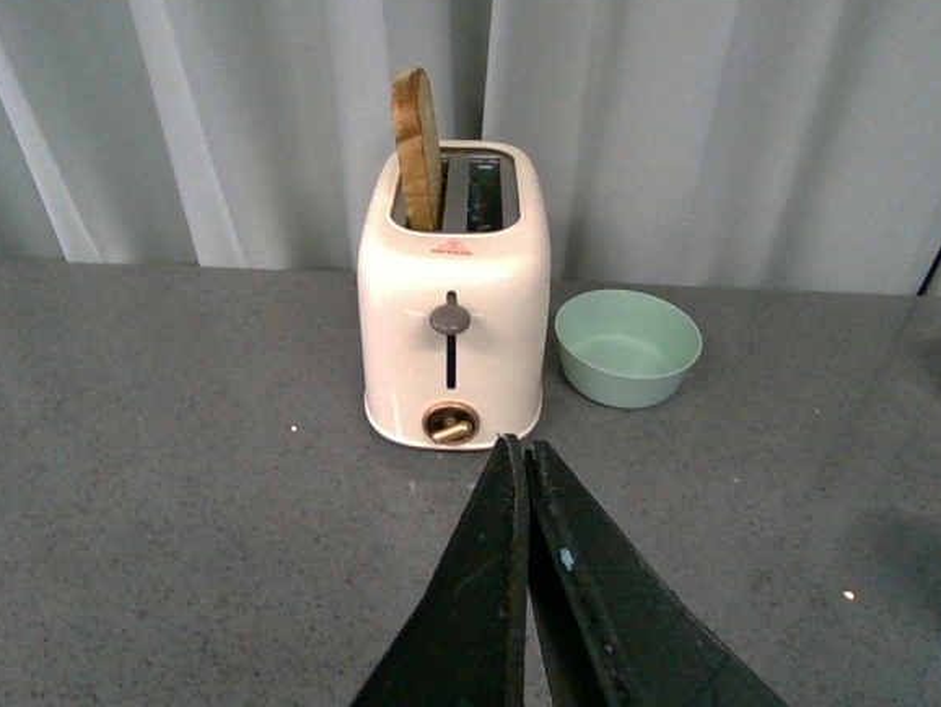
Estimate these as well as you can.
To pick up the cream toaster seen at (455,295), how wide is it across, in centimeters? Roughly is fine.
Something like 12cm.
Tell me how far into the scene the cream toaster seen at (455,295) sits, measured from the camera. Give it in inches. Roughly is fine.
Somewhere near 15in.
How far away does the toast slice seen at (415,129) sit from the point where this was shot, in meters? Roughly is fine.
The camera is 0.43m from the toast slice seen at (415,129).
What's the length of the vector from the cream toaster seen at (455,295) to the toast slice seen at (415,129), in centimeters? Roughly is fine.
About 12cm.
